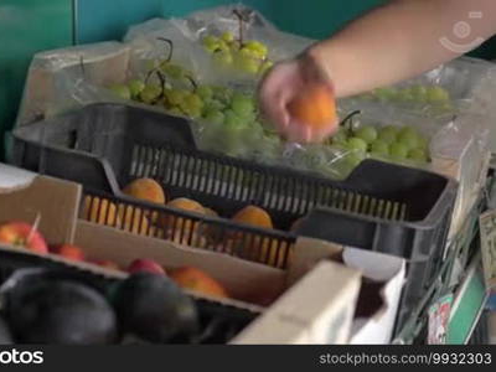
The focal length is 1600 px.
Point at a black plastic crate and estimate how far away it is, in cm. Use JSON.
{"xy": [242, 182], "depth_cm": 187.0}
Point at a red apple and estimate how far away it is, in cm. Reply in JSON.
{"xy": [20, 236], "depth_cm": 153.3}
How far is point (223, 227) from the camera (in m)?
1.643
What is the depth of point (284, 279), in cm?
157.9
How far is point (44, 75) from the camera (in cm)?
191.8
